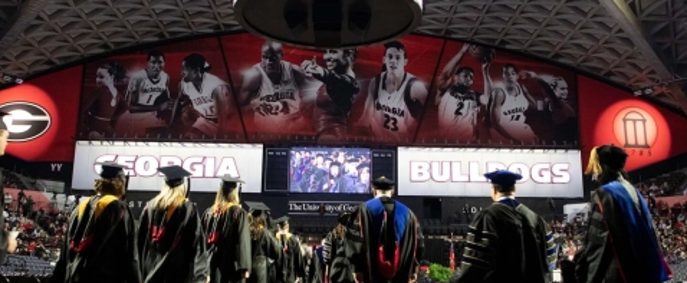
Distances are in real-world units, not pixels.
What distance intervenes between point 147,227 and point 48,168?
25.7 m

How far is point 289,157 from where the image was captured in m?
27.8

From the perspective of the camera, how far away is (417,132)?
28.9m

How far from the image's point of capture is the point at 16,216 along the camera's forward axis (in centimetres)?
2482

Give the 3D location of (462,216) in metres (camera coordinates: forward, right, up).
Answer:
(27.22, 5.32, -3.35)

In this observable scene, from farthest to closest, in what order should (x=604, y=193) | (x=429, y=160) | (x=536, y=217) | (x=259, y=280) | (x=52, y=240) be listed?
(x=429, y=160) → (x=52, y=240) → (x=259, y=280) → (x=536, y=217) → (x=604, y=193)

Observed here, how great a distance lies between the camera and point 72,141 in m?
28.8

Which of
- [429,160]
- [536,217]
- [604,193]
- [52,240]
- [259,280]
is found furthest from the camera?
[429,160]

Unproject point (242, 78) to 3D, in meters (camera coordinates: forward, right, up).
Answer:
(29.39, -4.88, 3.06)

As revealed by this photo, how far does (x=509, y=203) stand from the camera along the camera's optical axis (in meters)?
5.14

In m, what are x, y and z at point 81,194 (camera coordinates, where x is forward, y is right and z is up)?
(28.02, -11.96, -2.42)

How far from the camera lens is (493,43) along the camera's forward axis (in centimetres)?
2975

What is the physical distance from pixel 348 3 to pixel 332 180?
2014cm

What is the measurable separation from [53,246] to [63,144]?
23.7 feet

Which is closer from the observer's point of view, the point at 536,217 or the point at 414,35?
the point at 536,217

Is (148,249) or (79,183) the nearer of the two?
(148,249)

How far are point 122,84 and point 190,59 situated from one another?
3449 mm

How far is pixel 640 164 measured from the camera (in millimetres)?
28881

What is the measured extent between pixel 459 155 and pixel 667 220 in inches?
358

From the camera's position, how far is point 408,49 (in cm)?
2962

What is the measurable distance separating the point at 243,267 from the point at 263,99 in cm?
2301

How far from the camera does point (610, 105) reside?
29.5 meters

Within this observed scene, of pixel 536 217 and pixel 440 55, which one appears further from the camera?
pixel 440 55
